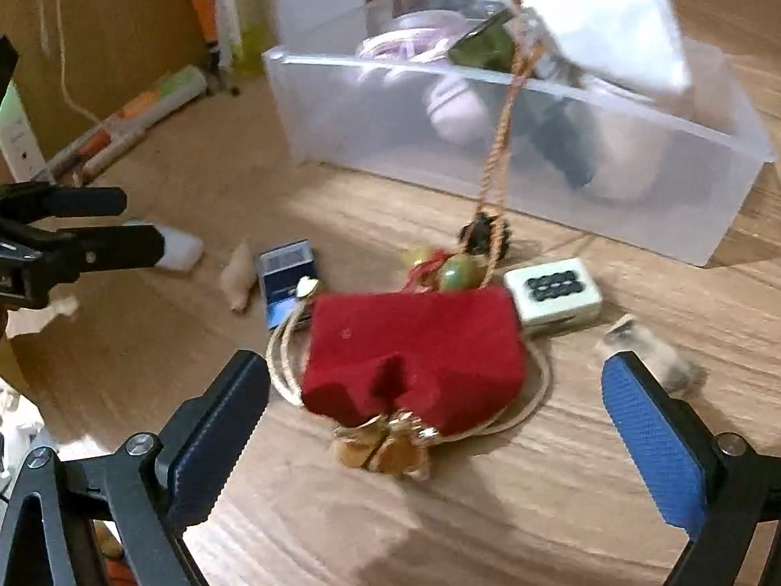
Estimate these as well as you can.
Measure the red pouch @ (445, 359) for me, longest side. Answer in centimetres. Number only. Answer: 7.4
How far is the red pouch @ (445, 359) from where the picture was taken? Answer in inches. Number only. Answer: 5.2
